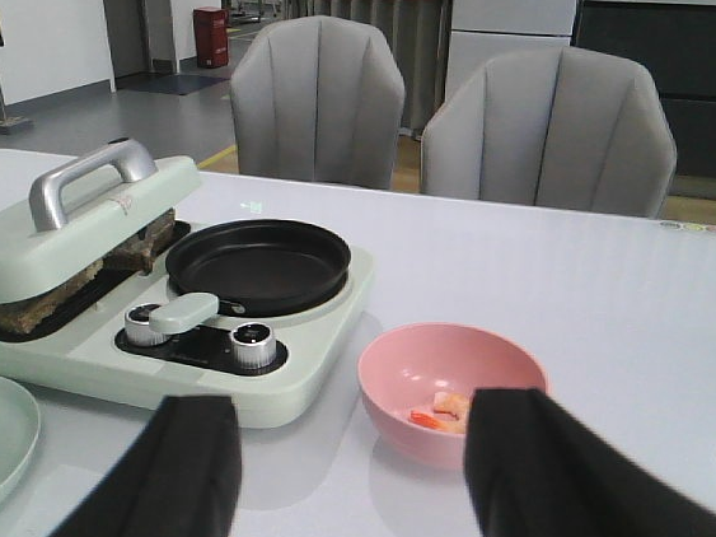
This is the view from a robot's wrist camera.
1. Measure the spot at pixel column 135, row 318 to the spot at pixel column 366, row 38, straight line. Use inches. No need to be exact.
I'd say 58in.
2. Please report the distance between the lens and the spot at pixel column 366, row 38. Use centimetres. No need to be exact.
That's 175cm.
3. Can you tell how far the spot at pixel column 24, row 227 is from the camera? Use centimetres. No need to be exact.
The camera is 49cm from the spot at pixel column 24, row 227.
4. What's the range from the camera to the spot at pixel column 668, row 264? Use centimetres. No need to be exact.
Roughly 75cm.
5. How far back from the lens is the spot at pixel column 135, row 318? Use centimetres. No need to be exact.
That's 45cm.
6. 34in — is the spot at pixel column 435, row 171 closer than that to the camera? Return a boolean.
False
